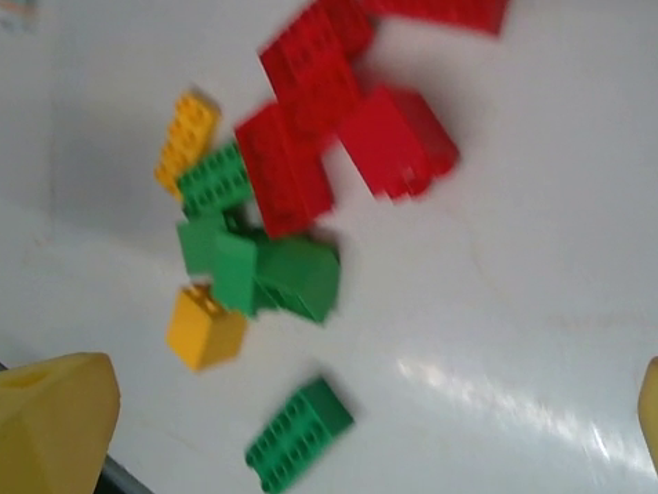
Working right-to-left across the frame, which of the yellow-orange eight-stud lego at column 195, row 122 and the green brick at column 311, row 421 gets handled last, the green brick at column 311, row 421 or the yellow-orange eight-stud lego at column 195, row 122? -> the yellow-orange eight-stud lego
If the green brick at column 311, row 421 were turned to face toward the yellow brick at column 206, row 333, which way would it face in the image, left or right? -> left
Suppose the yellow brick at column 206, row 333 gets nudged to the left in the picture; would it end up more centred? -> no
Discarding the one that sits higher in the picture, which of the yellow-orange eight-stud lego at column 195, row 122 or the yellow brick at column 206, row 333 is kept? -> the yellow brick
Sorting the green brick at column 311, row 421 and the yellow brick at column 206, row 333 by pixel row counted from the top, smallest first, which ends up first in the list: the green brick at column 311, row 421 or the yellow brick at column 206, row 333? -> the yellow brick
